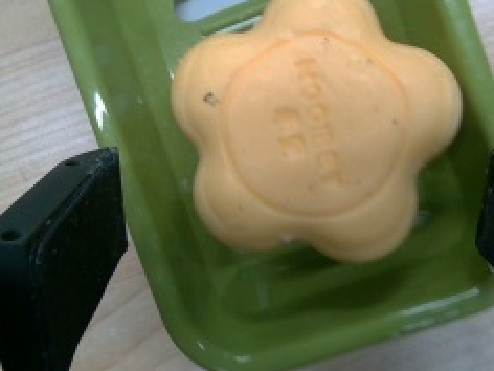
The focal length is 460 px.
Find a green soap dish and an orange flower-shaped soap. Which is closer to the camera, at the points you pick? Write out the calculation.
Green soap dish: at (126, 49), depth ~ 13.4 cm
Orange flower-shaped soap: at (315, 120), depth ~ 9.4 cm
Compare the depths: 9.4 < 13.4
Answer: orange flower-shaped soap
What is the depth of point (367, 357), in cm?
14.4
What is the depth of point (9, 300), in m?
0.066
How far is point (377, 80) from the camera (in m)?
0.093
